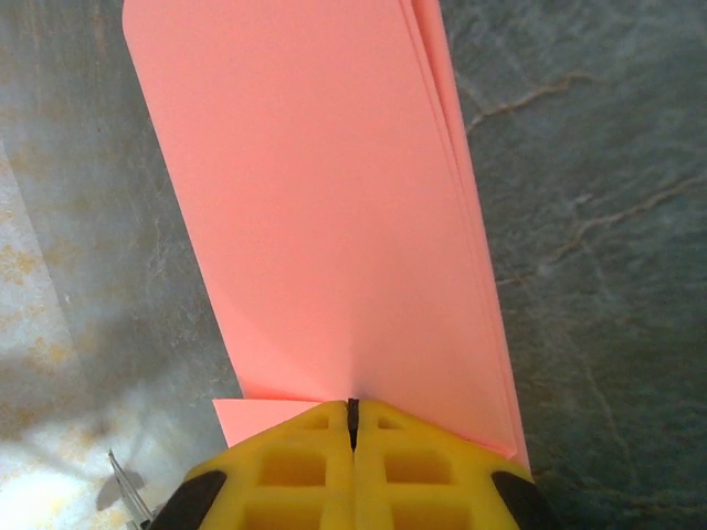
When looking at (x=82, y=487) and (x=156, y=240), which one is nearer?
(x=156, y=240)

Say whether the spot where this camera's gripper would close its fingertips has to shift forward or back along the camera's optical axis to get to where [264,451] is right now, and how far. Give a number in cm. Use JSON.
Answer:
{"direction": "back", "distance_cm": 2.3}

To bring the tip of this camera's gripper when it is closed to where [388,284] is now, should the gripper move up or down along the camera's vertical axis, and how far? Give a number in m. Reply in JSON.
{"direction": "up", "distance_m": 0.031}

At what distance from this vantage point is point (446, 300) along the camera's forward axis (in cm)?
6.6

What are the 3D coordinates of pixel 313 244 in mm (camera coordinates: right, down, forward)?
(-9, -3, 88)

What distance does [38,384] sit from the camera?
62.4cm

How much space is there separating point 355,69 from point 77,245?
1.116ft

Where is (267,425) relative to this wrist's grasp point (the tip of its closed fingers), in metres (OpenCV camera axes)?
(-0.028, 0.016, 0.040)

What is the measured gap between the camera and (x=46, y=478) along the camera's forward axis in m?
0.63

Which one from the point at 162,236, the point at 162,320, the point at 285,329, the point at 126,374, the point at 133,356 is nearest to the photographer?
the point at 285,329

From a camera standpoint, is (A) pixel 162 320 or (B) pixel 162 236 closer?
(B) pixel 162 236

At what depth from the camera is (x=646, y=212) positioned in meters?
0.04

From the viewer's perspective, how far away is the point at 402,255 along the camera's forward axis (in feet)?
0.23

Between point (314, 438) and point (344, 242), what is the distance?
0.114ft

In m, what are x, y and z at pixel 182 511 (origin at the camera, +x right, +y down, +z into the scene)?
(-0.023, 0.032, 0.055)

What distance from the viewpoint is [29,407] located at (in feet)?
2.02

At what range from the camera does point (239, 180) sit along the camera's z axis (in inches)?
4.10

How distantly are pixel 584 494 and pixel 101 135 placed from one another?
21.9 centimetres

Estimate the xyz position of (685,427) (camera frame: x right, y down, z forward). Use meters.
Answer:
(0.036, 0.018, 0.047)

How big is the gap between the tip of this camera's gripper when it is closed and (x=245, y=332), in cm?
4.9

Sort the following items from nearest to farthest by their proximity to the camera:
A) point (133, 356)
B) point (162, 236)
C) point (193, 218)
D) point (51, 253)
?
point (193, 218), point (162, 236), point (133, 356), point (51, 253)

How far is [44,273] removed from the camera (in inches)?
24.84

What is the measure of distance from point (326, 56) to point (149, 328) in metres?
0.20

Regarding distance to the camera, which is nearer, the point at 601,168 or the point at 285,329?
the point at 601,168

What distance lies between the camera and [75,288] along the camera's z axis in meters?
0.41

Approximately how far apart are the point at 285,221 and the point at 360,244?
0.02 m

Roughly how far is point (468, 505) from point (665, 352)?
32mm
